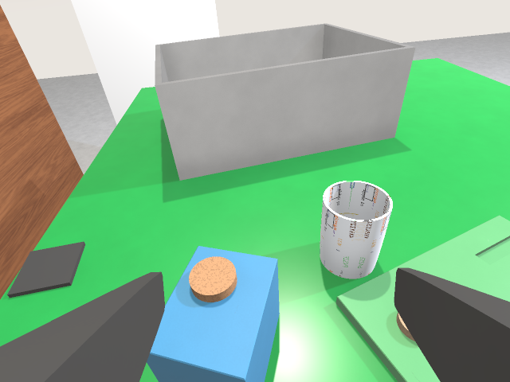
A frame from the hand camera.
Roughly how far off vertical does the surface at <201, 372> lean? 0 deg
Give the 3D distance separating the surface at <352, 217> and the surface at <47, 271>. 26.5 cm
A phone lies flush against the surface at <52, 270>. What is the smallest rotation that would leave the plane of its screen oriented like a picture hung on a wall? 90 deg
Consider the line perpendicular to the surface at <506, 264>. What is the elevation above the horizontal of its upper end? 90 deg
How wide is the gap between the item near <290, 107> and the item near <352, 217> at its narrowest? 14.6 cm
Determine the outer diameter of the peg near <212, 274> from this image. 2.6 cm
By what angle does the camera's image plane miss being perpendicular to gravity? 54 deg
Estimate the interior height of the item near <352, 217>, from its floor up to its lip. 5.6 cm
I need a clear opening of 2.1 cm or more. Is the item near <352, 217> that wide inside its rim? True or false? true
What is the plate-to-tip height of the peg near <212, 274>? 0.6 cm
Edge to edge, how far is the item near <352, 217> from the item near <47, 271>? 20.8 cm
